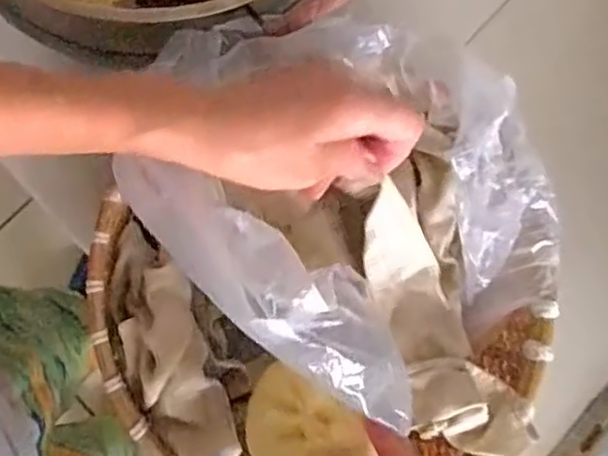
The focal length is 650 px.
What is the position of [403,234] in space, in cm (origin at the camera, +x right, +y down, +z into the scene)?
(6.1, 0.1, 42.2)

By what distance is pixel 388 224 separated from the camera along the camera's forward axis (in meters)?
0.415

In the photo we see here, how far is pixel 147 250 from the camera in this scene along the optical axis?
43.5 centimetres

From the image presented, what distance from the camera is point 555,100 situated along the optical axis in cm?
62.3

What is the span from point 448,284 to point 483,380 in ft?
0.211

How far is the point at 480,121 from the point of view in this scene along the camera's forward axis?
1.314 ft

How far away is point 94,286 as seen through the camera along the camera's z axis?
0.402 meters

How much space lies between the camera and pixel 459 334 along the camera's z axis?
43.8cm

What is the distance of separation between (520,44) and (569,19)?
0.047 metres

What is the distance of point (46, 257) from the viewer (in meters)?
1.349

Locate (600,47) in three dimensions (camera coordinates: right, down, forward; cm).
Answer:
(26.9, -17.0, 60.5)

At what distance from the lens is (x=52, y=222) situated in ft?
4.399

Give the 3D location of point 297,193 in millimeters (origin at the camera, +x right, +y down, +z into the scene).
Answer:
(-6, -26, 452)

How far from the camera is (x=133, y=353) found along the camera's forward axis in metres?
0.411
